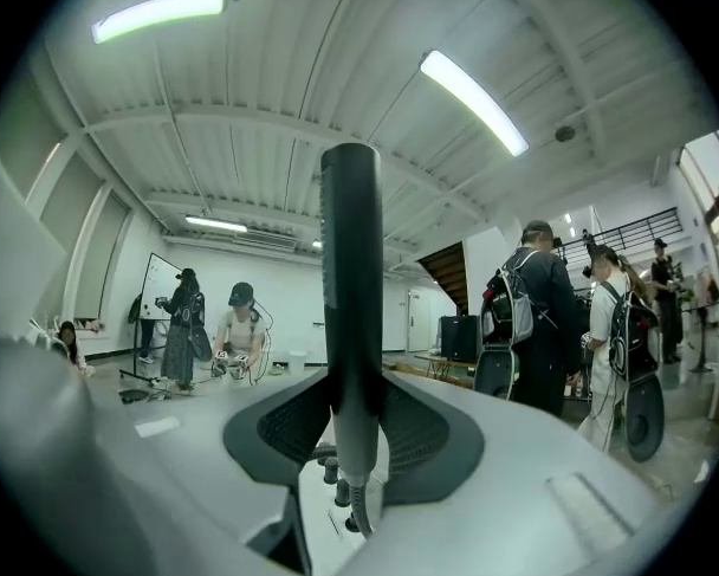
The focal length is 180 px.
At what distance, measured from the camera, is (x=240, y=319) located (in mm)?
1352

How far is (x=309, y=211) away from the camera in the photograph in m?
2.874

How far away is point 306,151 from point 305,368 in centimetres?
414.6

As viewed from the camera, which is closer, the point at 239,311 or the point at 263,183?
the point at 239,311

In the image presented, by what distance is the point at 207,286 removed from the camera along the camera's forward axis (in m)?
3.364

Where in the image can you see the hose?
(355, 509)

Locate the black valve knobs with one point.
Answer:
(331, 472)

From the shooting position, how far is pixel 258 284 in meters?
3.845

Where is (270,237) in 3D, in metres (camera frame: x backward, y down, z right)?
(-3.421, -1.059, -1.861)

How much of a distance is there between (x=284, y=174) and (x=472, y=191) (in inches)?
101.92

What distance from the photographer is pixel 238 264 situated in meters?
3.708

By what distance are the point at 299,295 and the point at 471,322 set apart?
363.2 centimetres

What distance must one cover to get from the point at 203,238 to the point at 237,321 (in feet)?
11.168

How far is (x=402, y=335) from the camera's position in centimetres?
519.7

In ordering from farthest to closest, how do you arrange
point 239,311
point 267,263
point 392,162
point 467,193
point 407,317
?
1. point 407,317
2. point 267,263
3. point 467,193
4. point 392,162
5. point 239,311

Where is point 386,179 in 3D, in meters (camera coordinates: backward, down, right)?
(-2.111, -1.424, 0.350)

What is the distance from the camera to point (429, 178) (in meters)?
1.906

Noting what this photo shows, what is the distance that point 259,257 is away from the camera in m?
3.932

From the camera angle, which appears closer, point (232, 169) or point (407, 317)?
point (232, 169)
